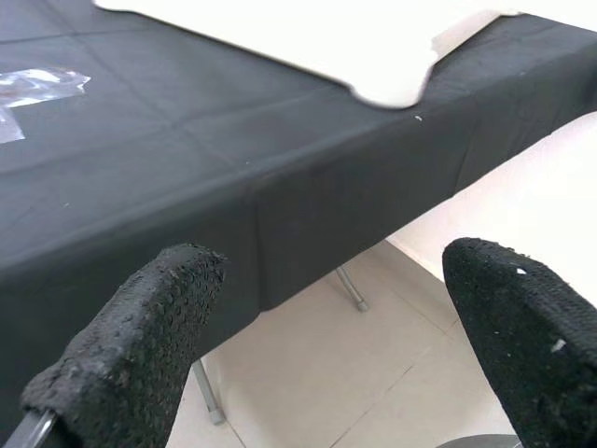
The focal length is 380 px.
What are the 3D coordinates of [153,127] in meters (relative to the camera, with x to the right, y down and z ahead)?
(-0.097, -0.063, 0.248)

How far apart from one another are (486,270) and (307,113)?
22.4 centimetres

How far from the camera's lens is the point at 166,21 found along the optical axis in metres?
0.388

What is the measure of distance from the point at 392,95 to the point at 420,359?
0.832 m

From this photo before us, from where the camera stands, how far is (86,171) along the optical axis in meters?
0.209

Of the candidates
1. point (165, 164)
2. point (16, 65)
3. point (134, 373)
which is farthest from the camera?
point (16, 65)

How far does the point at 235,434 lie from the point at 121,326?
860mm

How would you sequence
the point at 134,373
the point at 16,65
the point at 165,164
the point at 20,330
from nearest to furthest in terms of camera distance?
1. the point at 134,373
2. the point at 20,330
3. the point at 165,164
4. the point at 16,65

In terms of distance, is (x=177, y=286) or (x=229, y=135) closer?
(x=177, y=286)

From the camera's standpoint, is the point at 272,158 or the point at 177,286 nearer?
the point at 177,286

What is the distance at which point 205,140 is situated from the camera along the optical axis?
24.3 centimetres

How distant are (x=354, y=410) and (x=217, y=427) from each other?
0.992 feet

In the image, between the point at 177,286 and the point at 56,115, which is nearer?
the point at 177,286

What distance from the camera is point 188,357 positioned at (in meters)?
0.079

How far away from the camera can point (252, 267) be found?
0.246m

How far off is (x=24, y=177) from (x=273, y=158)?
13.5 centimetres

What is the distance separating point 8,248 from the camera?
0.166 m

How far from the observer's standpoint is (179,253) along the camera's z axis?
0.283ft

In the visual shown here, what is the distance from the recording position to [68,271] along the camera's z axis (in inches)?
6.64

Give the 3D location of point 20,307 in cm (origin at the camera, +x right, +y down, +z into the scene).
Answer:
(-12.2, 3.6, 16.5)

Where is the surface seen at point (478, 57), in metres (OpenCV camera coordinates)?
(0.191, -0.181, 0.409)

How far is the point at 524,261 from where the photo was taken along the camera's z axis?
0.252 ft
